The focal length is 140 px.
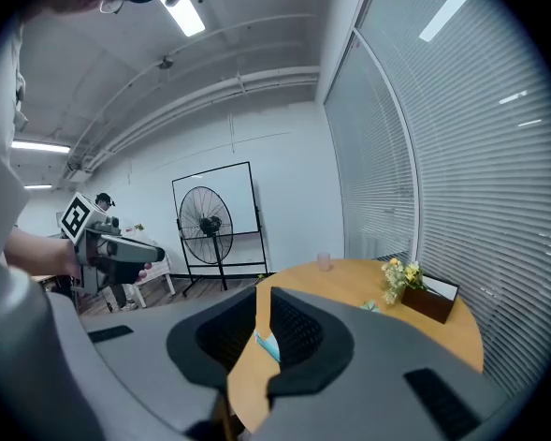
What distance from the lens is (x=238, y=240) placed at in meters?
2.256

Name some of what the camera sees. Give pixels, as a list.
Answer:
- pouch (269, 345)

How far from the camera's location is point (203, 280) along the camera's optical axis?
92.83 inches

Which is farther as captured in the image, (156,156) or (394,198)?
(156,156)

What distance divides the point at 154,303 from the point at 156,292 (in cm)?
40.7

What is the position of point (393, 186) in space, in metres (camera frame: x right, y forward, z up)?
(0.827, 0.829, 0.233)

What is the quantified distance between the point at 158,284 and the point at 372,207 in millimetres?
3672

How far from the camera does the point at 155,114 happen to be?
4.800 feet

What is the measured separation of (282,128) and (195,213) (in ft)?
5.895

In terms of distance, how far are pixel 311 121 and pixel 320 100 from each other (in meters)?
0.346

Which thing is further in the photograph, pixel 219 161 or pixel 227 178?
pixel 219 161

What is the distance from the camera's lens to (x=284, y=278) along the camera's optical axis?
814mm

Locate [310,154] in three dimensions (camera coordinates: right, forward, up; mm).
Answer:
(531, 2008, 1001)

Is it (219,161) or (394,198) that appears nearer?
(394,198)

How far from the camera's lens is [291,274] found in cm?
84.9

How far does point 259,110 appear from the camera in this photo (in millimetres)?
1979

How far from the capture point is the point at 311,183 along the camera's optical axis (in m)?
2.059

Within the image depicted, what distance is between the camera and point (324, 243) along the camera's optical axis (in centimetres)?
214.6
